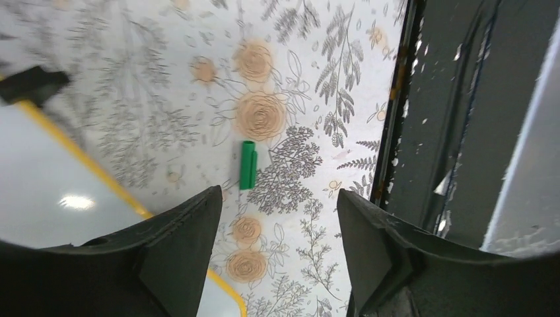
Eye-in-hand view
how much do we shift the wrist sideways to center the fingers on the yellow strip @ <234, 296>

Left: 40 mm.

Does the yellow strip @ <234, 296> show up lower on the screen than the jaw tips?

Yes.

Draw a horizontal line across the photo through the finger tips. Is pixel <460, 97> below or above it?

Above.

